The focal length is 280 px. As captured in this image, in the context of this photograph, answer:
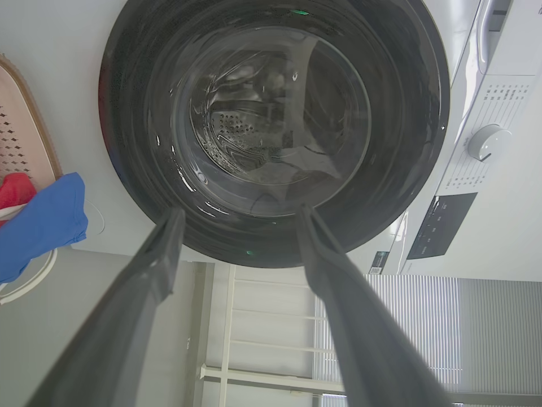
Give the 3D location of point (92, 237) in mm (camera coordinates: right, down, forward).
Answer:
(-399, 76, 593)

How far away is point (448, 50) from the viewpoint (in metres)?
0.37

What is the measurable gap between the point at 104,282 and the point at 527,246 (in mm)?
1089

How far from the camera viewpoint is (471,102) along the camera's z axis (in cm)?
41.0

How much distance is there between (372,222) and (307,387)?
1.98 m

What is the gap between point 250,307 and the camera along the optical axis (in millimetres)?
2131

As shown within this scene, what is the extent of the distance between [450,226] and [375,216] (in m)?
0.20

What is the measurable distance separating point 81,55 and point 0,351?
57.0 cm

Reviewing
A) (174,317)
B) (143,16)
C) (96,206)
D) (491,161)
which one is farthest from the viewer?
(174,317)

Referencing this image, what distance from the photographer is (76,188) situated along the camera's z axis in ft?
1.37

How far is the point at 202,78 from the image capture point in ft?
1.38

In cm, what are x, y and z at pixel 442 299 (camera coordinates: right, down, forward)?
(131.1, 73.2, 218.9)

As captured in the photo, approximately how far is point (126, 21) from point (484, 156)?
55.5cm

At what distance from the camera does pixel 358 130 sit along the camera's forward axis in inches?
16.91

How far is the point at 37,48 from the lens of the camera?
0.37 meters

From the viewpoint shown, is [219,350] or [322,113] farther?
[219,350]

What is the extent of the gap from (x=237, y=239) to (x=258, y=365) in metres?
1.87

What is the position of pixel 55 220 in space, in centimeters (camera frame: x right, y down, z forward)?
(-32.1, 2.6, 38.7)

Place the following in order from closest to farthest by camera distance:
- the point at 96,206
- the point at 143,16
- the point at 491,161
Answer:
the point at 143,16, the point at 491,161, the point at 96,206

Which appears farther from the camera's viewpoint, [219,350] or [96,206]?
[219,350]

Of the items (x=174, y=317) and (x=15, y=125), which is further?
(x=174, y=317)

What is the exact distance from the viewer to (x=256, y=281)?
2175 mm

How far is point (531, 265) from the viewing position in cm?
66.1
